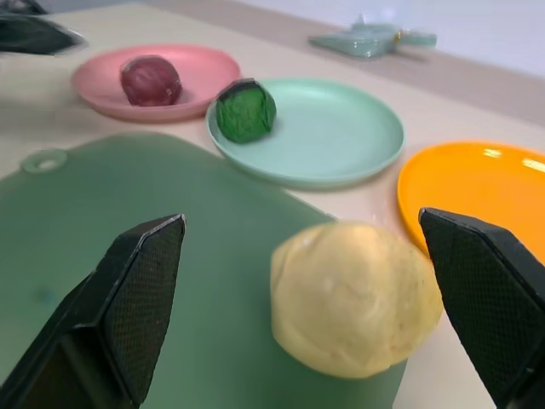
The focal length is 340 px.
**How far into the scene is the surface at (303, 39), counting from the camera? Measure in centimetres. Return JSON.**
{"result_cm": 61.2}

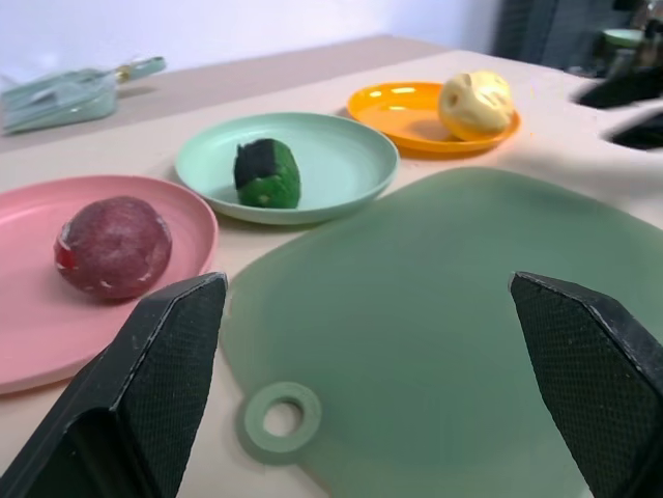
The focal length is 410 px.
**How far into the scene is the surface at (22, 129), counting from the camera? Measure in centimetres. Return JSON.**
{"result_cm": 45.7}

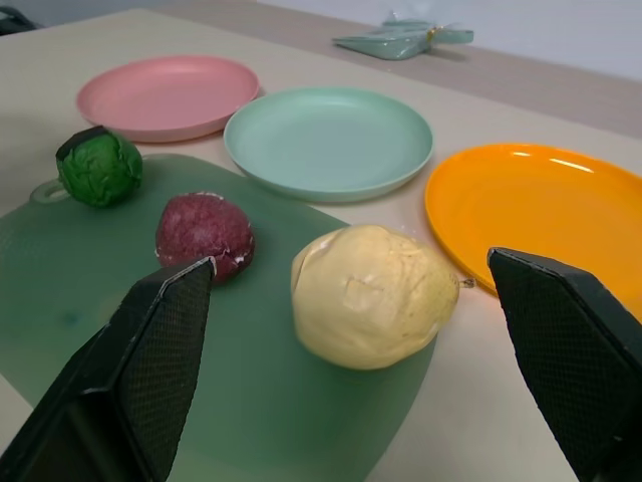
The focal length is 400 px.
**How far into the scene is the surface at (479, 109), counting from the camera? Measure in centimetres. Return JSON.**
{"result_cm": 46.4}

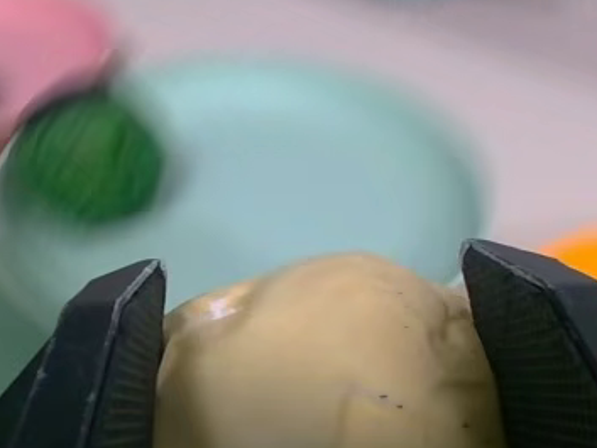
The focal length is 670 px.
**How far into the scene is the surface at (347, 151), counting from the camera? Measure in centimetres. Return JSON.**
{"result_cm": 31.6}

